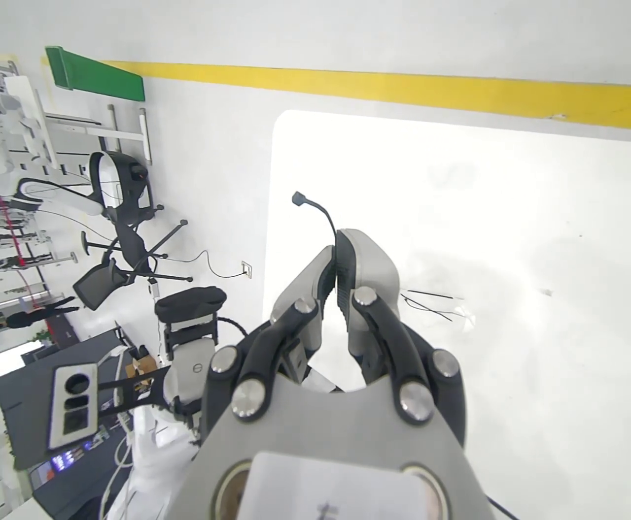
pixel column 148, row 205 vs pixel column 563, row 117 depth delta ... 168.4 centimeters
the tabletop near column 494, row 196 camera depth ... 29.0 centimeters
estimated depth of pixel column 587, row 408 ... 29.2 centimeters
lens-to-pixel column 386, row 215 distance ... 37.4 centimeters
camera depth of pixel column 586, row 106 ... 64.7 centimeters
pixel column 227, row 11 camera distance ... 125.3 centimeters
dist pixel column 148, row 205 to the tabletop near column 494, row 196 ... 304.9 centimeters
